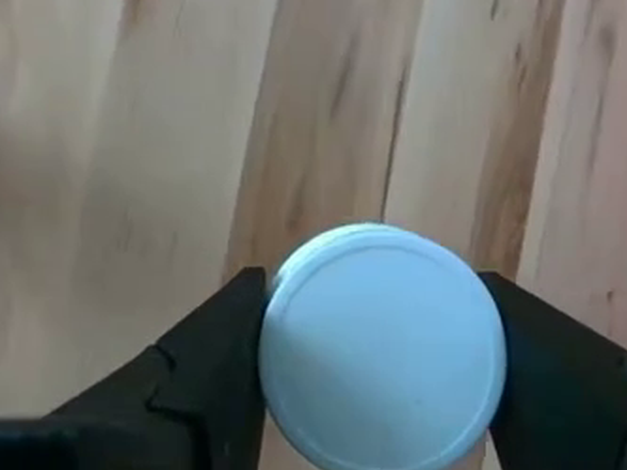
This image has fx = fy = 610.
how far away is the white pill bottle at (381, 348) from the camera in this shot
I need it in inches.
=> Somewhere near 3.4 in.
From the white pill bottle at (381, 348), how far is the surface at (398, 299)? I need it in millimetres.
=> roughly 7 mm
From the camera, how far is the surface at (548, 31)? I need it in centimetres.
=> Approximately 18.4 cm.
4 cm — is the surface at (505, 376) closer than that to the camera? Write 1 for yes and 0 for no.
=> 0
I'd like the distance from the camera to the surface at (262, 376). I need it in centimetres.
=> The surface at (262, 376) sits about 8.6 cm away.
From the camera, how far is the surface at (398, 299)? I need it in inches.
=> Somewhere near 3.4 in.
